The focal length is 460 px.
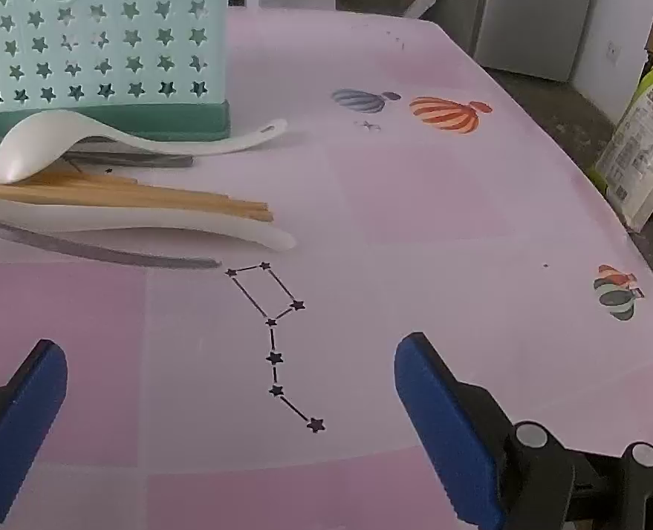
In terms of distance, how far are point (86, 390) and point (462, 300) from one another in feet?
0.51

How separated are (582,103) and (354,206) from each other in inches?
81.98

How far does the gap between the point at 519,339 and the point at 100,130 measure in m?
0.23

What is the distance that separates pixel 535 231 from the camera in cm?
24.4

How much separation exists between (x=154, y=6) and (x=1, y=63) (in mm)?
98

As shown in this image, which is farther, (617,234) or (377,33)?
(377,33)

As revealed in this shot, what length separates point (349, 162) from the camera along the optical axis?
0.853ft

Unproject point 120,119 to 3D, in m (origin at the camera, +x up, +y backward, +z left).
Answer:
(0.084, -0.234, 0.117)

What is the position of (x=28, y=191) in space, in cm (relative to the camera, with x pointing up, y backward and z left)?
(3.4, -18.6, 14.4)

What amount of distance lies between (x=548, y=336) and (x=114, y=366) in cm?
18.0

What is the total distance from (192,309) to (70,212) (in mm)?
71

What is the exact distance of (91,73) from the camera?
211mm

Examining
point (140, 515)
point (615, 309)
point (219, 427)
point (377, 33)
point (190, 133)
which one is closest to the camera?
point (140, 515)

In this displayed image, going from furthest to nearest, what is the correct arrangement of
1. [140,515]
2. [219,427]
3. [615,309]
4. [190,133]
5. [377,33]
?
[377,33] > [190,133] > [615,309] > [219,427] > [140,515]

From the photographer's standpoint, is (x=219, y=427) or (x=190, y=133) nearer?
(x=219, y=427)

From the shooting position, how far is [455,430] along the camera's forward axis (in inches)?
3.40

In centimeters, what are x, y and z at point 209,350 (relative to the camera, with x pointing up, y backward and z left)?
(-3.1, -15.8, 4.1)

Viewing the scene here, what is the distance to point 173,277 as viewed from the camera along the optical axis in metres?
0.18

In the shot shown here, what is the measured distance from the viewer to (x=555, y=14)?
1594 millimetres

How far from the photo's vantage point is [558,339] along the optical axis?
0.19 meters

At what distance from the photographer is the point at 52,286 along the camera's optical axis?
0.16m

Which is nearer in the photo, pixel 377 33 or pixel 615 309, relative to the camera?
pixel 615 309

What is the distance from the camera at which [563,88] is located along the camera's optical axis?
1871 mm
